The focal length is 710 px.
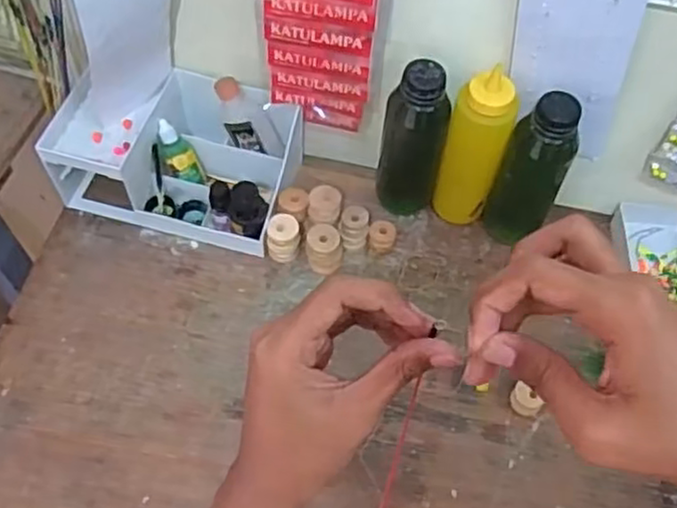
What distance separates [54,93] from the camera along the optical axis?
726 millimetres

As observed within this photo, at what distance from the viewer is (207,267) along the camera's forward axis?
74.7 cm

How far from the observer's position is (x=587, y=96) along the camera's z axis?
0.64 metres

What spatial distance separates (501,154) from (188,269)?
33.9 cm

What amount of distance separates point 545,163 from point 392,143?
0.15 meters

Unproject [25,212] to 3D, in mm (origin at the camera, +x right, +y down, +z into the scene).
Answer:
(-441, -58, 1016)

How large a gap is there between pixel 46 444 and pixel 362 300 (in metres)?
0.45

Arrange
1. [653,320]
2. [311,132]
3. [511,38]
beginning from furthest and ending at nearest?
1. [311,132]
2. [511,38]
3. [653,320]

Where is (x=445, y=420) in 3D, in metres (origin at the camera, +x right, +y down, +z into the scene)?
(0.103, 0.159, 0.679)

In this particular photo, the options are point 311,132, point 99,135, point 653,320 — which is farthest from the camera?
point 311,132

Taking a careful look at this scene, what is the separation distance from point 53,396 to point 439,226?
42.4 centimetres

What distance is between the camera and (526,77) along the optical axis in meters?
0.65

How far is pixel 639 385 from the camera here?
0.27 metres

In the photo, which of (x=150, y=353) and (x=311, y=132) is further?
(x=311, y=132)

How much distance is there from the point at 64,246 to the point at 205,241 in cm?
14.6

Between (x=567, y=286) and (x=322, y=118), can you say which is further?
(x=322, y=118)

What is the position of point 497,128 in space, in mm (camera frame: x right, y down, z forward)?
(150, -118, 665)

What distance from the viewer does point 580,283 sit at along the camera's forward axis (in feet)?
0.90

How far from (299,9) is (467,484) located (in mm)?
449

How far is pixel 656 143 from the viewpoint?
691 millimetres

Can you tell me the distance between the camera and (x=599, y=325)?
0.897ft

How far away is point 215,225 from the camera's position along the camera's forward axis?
29.69 inches
